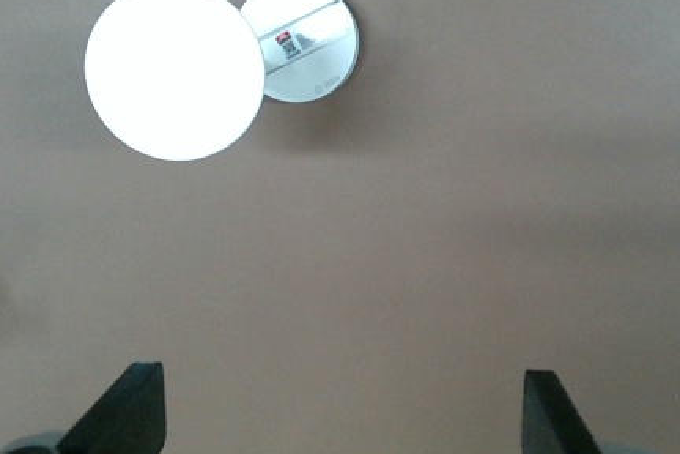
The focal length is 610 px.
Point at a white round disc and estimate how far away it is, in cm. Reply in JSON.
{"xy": [173, 60], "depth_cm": 40.4}
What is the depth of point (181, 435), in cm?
70.4
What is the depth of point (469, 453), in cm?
69.2
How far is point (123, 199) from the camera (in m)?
0.65
